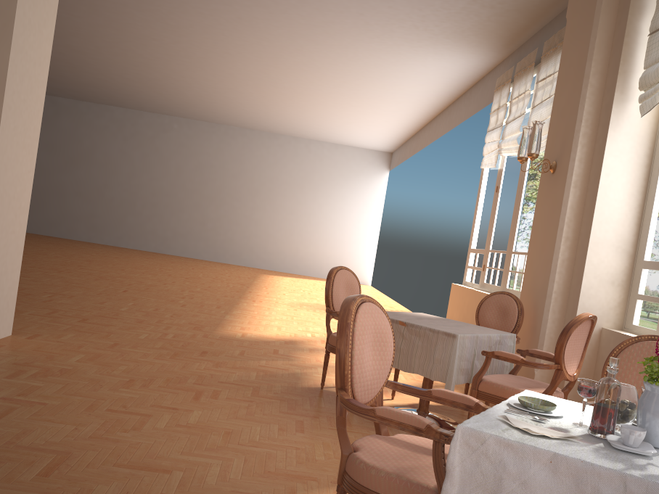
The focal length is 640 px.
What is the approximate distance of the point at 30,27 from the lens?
14.9 ft

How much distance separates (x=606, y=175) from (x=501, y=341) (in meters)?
1.45

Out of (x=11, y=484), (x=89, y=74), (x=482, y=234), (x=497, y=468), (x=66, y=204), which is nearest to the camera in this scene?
(x=497, y=468)

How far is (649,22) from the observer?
15.1 ft

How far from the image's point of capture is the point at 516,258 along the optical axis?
7.04 m

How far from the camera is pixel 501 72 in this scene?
909cm

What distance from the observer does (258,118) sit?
16.9 m

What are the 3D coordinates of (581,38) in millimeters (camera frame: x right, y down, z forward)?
(1921, -1591, 4959)

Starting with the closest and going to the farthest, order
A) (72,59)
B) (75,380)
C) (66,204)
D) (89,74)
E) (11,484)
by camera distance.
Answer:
(11,484)
(75,380)
(72,59)
(89,74)
(66,204)

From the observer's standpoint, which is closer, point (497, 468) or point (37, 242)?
point (497, 468)

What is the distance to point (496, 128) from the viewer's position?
27.6ft

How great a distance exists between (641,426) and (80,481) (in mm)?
2058

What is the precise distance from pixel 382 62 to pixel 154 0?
350cm

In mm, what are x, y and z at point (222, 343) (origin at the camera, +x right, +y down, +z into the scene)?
(-1006, 908, 6021)

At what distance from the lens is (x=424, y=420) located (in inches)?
74.9

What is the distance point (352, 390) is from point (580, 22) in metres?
4.04

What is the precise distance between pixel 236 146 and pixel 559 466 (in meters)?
18.0

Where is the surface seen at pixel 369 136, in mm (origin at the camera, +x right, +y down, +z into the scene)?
(1058, -2895, 17004)

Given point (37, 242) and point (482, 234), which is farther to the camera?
point (37, 242)

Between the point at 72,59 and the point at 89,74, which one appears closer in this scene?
the point at 72,59

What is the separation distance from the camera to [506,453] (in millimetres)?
1618

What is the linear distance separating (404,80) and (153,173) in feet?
33.1

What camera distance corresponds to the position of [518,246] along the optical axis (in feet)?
23.1
